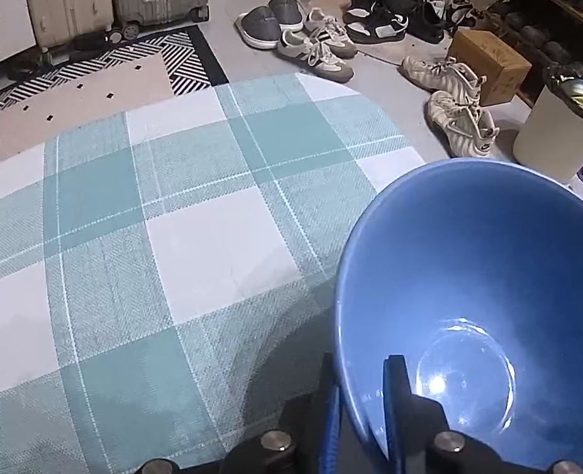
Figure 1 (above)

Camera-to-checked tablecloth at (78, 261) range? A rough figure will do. ~24 centimetres.
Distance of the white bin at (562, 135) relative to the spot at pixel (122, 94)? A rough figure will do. ~152 centimetres.
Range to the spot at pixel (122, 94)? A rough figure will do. ~125 centimetres.
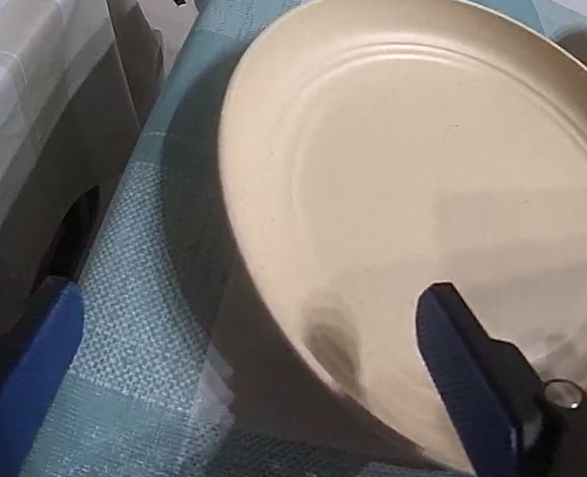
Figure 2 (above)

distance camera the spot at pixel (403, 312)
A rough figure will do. ~19 centimetres.
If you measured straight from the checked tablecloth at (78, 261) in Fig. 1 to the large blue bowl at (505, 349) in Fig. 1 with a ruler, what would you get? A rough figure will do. ~28 centimetres.
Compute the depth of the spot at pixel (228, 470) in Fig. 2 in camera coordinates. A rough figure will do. ~15 centimetres.
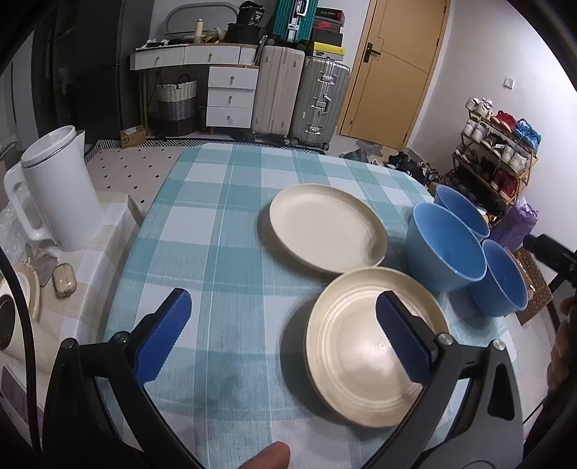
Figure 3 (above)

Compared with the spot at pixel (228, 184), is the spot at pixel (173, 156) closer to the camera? No.
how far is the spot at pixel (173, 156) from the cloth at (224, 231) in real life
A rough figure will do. ~153 centimetres.
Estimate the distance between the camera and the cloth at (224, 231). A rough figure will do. ~38 centimetres.
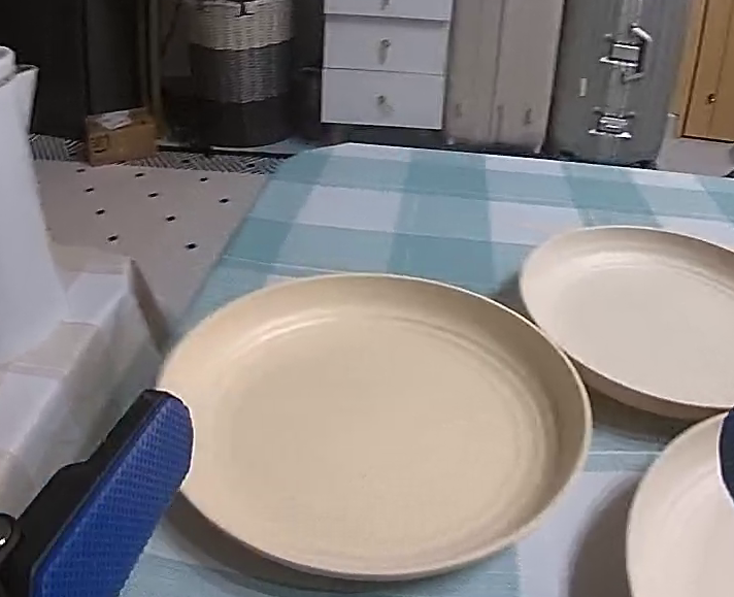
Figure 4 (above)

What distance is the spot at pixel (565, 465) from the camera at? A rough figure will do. ~30 centimetres.
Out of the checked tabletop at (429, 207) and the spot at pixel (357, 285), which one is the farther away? The checked tabletop at (429, 207).
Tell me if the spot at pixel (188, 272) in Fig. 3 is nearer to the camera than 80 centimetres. Yes.
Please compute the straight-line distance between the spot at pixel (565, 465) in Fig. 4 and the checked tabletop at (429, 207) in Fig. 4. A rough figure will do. ~35 centimetres.
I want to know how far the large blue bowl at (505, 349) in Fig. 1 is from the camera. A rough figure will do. ~19 centimetres.
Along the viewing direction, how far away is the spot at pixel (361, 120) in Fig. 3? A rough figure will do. ~245 centimetres.
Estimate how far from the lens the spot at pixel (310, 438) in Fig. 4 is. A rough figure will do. ~35 centimetres.
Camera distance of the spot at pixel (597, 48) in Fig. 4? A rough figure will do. ~185 centimetres.
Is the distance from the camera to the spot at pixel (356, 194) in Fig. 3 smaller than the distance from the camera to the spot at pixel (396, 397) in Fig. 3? No.
